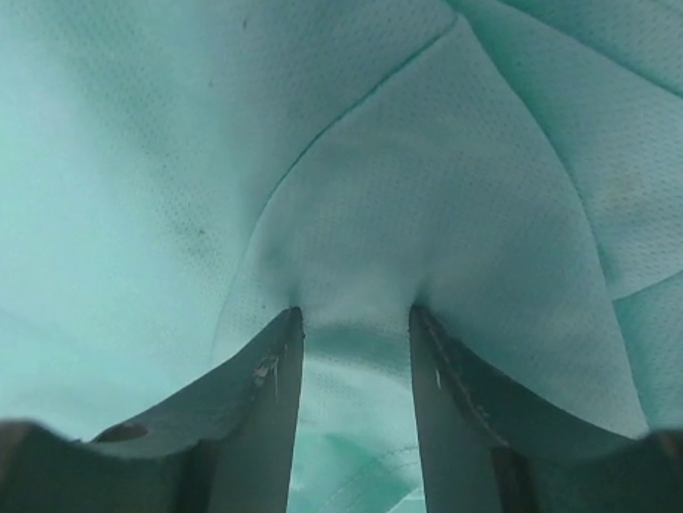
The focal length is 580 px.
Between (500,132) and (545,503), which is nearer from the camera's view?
(545,503)

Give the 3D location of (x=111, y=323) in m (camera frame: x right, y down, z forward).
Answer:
(-0.077, 0.023, 0.196)

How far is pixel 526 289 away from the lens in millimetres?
133

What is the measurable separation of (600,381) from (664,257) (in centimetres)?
3.7

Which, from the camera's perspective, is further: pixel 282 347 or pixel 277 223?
pixel 277 223

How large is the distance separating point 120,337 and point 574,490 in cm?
18.3

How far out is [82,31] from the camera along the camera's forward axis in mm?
130

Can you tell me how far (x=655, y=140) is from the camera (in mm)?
106

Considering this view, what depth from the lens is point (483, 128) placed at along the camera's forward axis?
116 mm

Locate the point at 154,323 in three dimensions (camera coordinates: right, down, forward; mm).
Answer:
(-61, 22, 190)

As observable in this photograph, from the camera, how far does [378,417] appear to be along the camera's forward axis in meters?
0.183

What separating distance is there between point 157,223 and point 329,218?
0.181ft

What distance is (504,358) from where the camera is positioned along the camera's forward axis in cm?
14.5

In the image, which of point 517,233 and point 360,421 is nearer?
point 517,233

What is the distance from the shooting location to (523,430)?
72mm

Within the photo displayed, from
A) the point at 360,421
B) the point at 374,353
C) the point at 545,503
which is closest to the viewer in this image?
the point at 545,503

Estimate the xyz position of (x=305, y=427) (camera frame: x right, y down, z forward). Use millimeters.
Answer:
(-12, 57, 195)

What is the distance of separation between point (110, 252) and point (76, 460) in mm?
147

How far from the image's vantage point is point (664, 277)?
123 mm

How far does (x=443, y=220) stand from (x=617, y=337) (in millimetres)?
50

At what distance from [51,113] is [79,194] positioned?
0.99 inches

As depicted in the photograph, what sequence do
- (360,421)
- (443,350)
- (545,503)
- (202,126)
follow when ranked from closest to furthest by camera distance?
(545,503) → (443,350) → (202,126) → (360,421)

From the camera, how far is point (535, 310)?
135 mm
